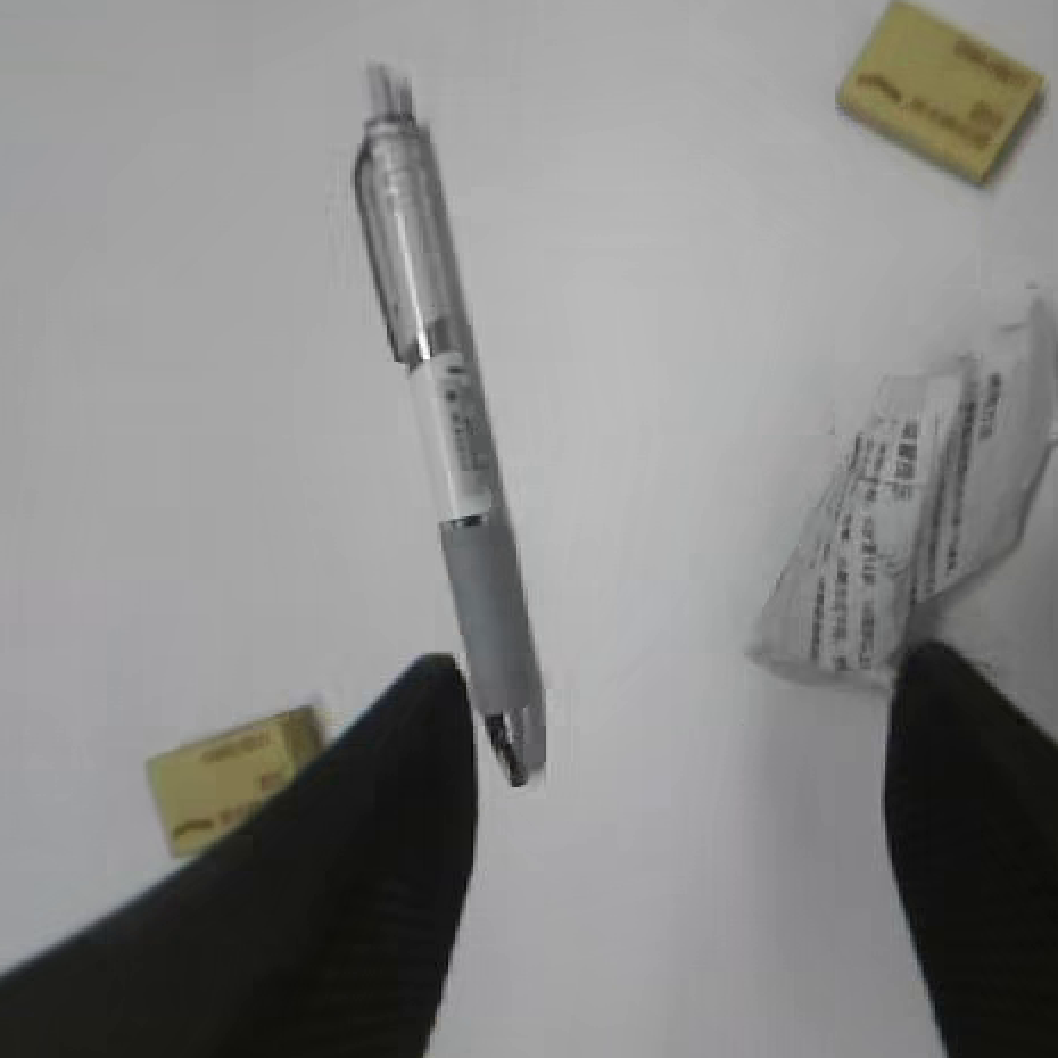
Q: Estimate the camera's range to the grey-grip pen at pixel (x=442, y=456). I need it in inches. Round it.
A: approximately 9 in
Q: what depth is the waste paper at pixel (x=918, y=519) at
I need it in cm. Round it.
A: approximately 18 cm
